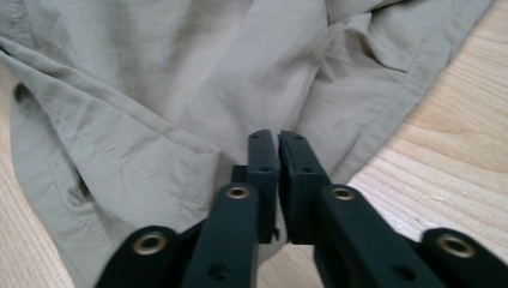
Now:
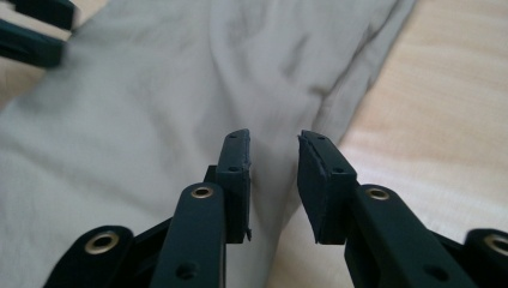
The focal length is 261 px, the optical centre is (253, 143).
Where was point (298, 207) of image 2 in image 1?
hidden
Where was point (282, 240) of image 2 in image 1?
hidden
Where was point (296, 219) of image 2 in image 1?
hidden
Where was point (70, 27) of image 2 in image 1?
moved
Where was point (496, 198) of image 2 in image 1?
out of view
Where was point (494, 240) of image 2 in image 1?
on the gripper
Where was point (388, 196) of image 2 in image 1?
on the gripper
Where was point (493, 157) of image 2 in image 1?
out of view
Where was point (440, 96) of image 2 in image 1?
out of view
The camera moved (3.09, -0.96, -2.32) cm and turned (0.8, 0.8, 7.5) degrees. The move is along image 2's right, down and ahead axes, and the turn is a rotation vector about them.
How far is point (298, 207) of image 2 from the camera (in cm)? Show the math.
In image 1: hidden, so can't triangulate
Depth ≈ 15.0 cm
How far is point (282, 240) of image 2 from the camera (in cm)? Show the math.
In image 1: hidden, so can't triangulate
Depth ≈ 14.6 cm
